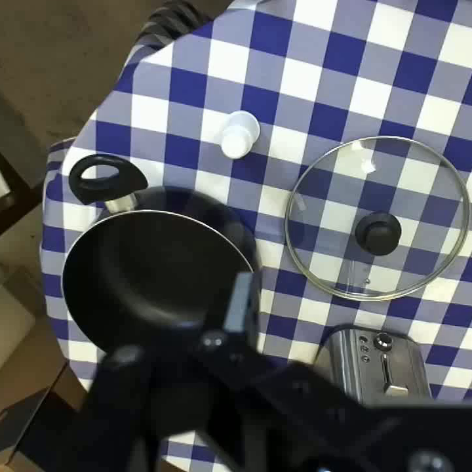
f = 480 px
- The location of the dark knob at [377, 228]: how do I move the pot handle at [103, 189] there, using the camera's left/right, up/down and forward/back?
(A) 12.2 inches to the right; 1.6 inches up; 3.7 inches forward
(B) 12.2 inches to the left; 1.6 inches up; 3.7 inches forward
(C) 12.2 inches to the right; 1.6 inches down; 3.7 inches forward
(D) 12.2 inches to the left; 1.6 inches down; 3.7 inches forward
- C
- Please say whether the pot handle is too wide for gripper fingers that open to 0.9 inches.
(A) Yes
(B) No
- A
